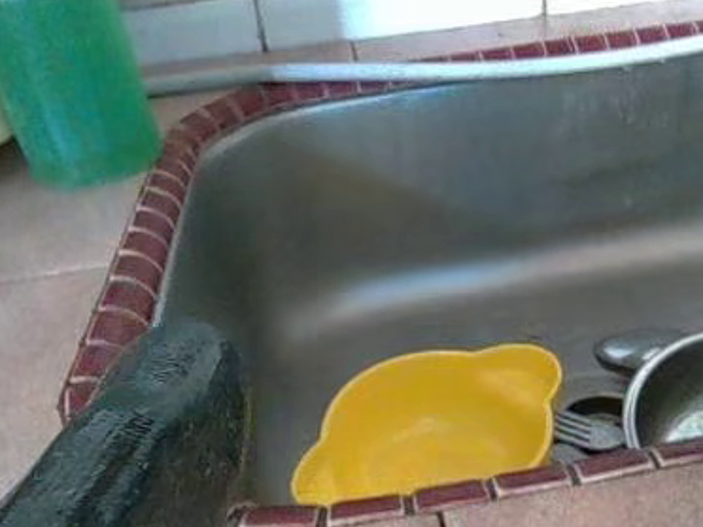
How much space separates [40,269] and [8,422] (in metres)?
0.091

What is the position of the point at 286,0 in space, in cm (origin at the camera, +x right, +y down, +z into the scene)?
(-4.0, -16.7, 50.9)

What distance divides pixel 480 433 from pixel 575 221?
0.630ft

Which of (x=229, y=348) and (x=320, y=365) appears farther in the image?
(x=320, y=365)

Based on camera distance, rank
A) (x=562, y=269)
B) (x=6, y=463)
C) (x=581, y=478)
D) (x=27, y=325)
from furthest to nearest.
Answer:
(x=562, y=269)
(x=27, y=325)
(x=6, y=463)
(x=581, y=478)

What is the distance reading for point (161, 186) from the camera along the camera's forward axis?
36.0 cm

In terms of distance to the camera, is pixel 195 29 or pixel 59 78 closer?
pixel 59 78

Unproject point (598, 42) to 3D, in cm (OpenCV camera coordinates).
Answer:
(15.1, -13.5, 45.9)

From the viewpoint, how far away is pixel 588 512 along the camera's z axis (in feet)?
0.524

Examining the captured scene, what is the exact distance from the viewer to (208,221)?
1.277 feet

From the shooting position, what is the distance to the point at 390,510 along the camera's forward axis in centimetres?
17.1

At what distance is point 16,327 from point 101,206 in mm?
88

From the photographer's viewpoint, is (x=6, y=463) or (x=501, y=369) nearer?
(x=6, y=463)

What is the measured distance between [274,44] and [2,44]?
0.216m

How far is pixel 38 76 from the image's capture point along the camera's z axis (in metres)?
0.339

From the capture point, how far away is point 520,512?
163 mm

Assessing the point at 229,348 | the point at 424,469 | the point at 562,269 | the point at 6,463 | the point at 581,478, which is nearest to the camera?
the point at 229,348

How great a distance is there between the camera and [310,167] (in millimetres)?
462

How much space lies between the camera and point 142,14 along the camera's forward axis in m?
0.507

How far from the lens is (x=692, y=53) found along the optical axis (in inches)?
17.22

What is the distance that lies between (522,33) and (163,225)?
0.922 feet

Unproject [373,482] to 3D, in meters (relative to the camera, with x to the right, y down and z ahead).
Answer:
(0.011, 0.107, 0.363)

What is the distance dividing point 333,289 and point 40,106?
7.95 inches
